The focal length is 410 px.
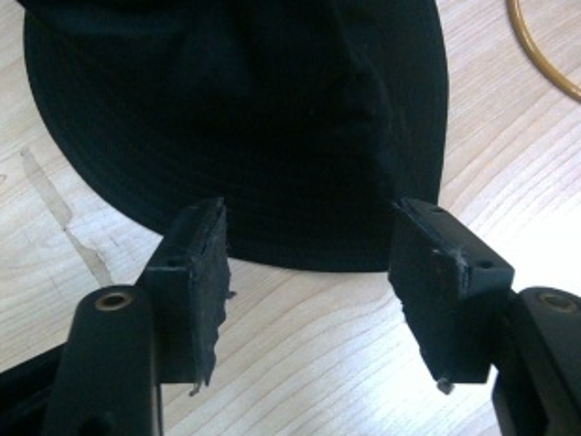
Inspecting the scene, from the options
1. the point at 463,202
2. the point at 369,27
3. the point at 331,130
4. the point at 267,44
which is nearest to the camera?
the point at 267,44

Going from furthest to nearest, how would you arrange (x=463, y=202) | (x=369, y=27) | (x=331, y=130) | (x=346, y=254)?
(x=463, y=202)
(x=346, y=254)
(x=369, y=27)
(x=331, y=130)

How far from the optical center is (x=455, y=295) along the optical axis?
7.6cm

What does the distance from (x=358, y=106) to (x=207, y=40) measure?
0.059 m

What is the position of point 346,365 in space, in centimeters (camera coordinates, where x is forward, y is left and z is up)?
(21.6, -3.0, -7.8)

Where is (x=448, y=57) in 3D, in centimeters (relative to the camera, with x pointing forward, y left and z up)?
(24.8, -9.4, 9.6)

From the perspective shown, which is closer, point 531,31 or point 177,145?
point 177,145

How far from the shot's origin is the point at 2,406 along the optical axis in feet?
0.198

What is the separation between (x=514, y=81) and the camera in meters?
0.245

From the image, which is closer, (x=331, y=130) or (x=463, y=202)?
(x=331, y=130)

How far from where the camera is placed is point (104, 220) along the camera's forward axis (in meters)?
0.231

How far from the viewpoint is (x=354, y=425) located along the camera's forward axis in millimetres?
211

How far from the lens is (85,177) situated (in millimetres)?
232

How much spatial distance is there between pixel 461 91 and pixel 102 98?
21.0 centimetres

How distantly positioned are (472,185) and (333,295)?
10.1cm

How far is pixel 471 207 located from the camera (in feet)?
0.759

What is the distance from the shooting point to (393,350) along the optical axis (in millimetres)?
218

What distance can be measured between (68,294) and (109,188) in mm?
63

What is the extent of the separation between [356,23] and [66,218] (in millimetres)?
188

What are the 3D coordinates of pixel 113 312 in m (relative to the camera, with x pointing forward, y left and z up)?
(0.067, 0.030, -0.016)

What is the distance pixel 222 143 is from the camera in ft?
0.702

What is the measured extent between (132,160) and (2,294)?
10.6 centimetres

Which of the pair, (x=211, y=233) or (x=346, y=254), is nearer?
(x=211, y=233)
